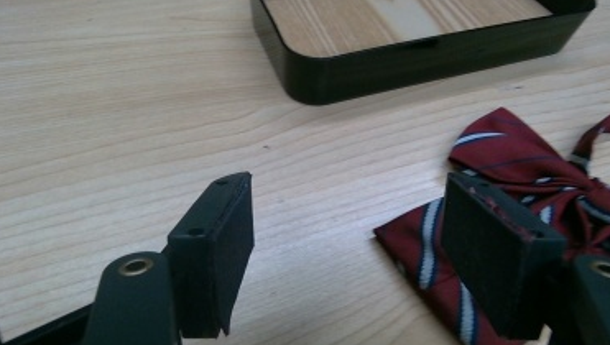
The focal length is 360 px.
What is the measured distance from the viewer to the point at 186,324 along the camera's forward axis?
72 millimetres

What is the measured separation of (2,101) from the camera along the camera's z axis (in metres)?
0.18

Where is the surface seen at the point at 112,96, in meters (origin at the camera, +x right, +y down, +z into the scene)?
(-0.100, -0.040, 0.187)

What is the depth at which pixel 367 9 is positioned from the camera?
0.23 meters

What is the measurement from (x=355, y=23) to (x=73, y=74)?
164 mm

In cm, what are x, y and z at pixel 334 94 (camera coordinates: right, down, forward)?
(1.6, -4.1, 18.7)

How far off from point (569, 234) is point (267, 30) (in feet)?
0.58

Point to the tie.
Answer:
(582, 207)

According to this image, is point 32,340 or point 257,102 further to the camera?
point 257,102

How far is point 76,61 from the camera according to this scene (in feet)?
0.66

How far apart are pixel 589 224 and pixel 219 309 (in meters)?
0.16

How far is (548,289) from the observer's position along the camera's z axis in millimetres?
66

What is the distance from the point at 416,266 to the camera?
0.13m

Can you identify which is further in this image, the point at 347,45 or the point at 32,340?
the point at 347,45

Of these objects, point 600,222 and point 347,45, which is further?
point 347,45

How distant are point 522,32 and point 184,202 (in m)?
0.20

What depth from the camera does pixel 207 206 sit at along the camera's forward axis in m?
0.08

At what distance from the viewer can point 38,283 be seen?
13.1cm
